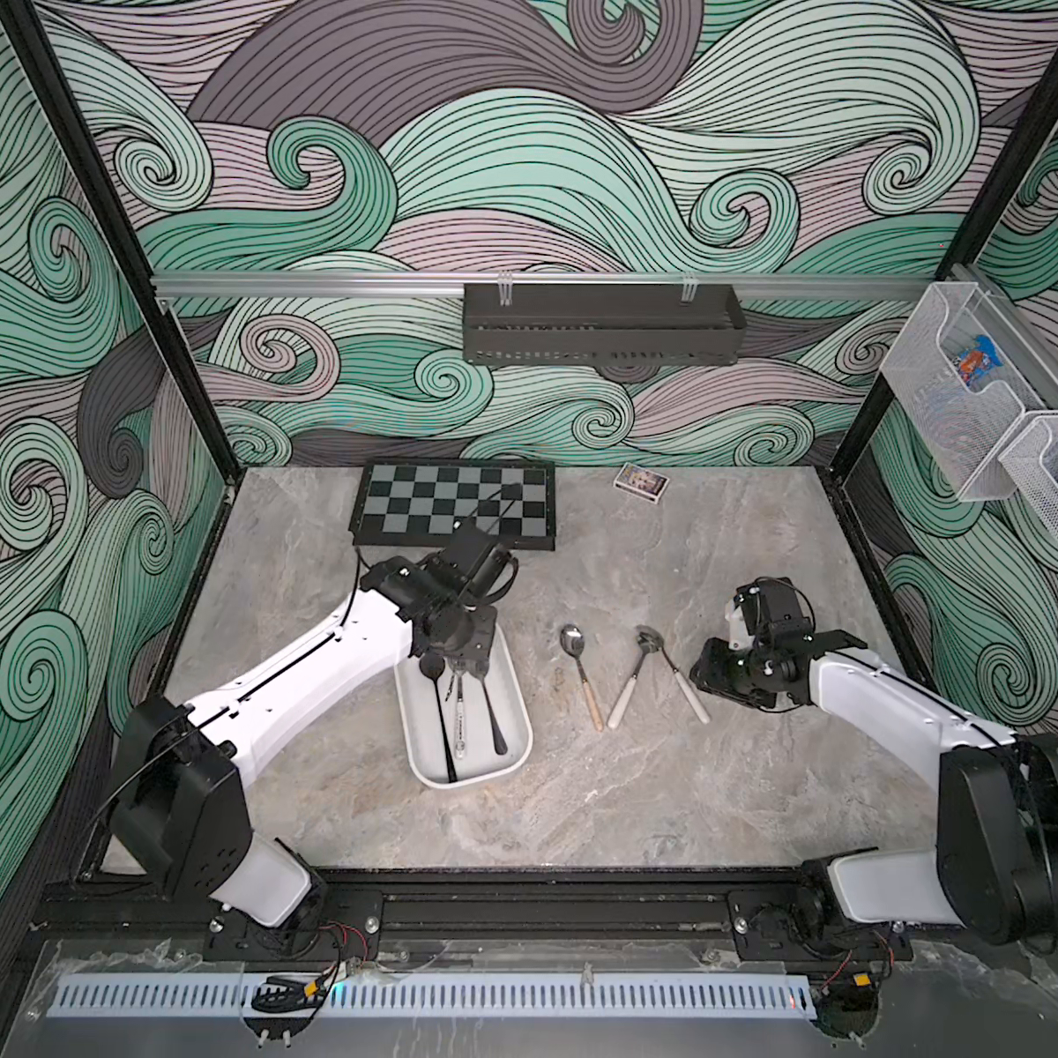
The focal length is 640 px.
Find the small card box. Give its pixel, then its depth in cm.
(649, 485), 119.9 cm
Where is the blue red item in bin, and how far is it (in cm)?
(975, 364), 84.8 cm
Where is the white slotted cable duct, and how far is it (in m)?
(479, 994), 0.712 m
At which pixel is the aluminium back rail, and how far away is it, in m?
(545, 279), 0.959 m
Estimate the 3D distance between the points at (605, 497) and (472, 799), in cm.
59.6
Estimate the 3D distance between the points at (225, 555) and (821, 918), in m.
0.995
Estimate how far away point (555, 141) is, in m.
0.837
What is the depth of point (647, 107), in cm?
81.0
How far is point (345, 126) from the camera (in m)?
0.826
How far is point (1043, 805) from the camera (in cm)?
47.0
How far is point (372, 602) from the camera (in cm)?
55.6
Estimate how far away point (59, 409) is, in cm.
80.9
